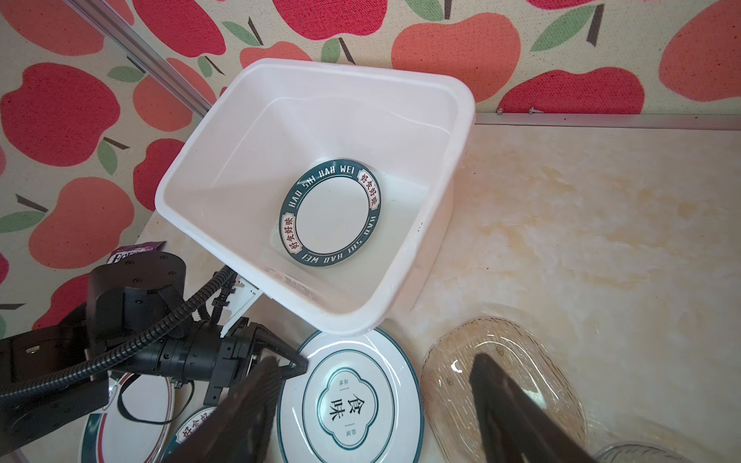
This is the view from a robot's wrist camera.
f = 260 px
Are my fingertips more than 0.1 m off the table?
Yes
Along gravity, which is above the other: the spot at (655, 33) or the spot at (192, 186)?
The spot at (192, 186)
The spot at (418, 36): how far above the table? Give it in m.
Approximately 0.108 m
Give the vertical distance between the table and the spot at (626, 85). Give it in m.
Approximately 0.022 m
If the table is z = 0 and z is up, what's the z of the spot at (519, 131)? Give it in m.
Approximately 0.000 m
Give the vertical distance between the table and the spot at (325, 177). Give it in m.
Approximately 0.016 m
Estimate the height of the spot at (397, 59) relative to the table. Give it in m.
Approximately 0.078 m
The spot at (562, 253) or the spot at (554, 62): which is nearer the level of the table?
The spot at (562, 253)
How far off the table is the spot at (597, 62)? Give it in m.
Approximately 0.055 m
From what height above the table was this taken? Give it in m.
Approximately 0.354 m
